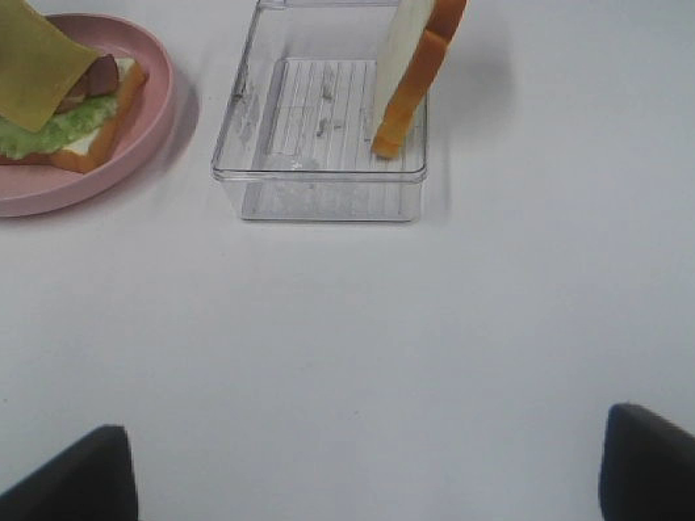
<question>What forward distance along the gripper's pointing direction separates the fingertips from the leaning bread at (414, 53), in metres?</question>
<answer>Roughly 0.308 m.</answer>
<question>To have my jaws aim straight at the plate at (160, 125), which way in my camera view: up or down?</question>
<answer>Up.</answer>
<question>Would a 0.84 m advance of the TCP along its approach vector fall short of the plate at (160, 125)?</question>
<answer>No.</answer>
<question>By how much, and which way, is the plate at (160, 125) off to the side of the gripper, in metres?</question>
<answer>Left by 0.128 m.</answer>
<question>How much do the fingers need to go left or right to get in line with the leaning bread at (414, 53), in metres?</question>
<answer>Right by 0.040 m.</answer>
